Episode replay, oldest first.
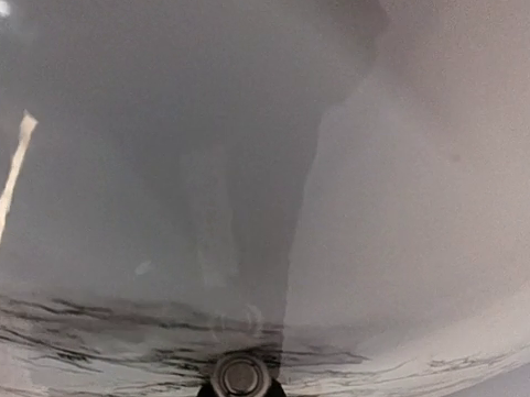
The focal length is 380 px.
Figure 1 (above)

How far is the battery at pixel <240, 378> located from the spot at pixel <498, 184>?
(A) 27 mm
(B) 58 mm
B
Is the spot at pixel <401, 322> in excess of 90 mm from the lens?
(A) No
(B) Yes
A
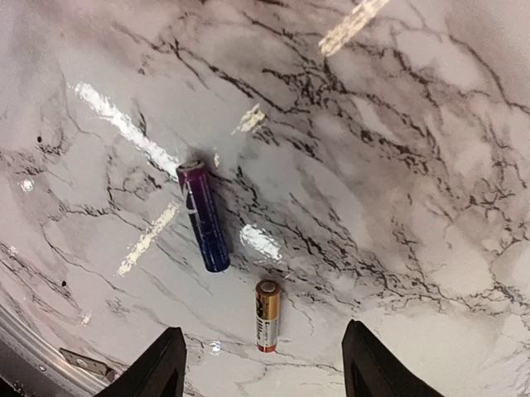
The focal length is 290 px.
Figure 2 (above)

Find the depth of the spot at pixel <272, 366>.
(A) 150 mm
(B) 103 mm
A
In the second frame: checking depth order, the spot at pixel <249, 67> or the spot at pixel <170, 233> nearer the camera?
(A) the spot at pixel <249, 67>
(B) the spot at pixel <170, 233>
A
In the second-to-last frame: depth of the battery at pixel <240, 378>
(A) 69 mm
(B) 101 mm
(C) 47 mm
A
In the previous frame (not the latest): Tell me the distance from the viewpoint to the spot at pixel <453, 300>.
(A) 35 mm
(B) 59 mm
B
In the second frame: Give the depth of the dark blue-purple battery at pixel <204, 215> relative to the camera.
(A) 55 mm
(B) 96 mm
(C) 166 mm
B
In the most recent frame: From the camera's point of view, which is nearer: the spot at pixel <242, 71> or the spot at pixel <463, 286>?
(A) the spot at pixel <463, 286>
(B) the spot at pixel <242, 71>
B
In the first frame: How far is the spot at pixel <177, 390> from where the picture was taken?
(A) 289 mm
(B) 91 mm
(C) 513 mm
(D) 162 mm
B
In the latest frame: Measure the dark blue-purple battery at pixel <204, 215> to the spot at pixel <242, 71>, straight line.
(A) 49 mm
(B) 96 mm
A
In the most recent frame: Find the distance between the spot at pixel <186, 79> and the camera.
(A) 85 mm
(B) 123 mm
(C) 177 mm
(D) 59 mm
A
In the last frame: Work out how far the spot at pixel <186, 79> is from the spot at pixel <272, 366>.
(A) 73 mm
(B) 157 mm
B
